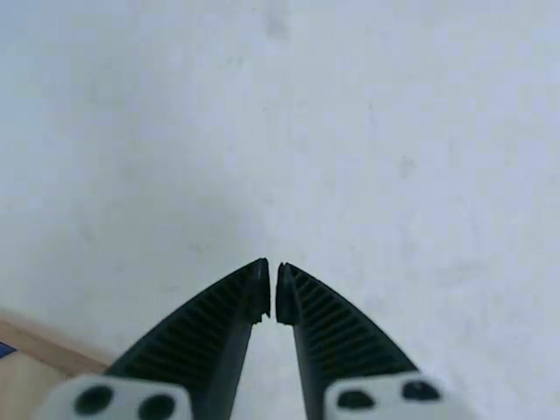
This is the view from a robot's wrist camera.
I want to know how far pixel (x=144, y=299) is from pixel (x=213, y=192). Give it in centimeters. Around 6.2 cm.
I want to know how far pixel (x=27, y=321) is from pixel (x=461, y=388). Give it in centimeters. Around 20.9 cm.
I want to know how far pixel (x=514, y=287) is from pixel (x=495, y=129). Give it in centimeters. Around 7.0 cm.
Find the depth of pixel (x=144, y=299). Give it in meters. Around 0.193 m.
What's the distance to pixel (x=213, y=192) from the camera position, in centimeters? Around 19.3 cm.
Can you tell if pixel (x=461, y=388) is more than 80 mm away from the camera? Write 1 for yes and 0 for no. 1
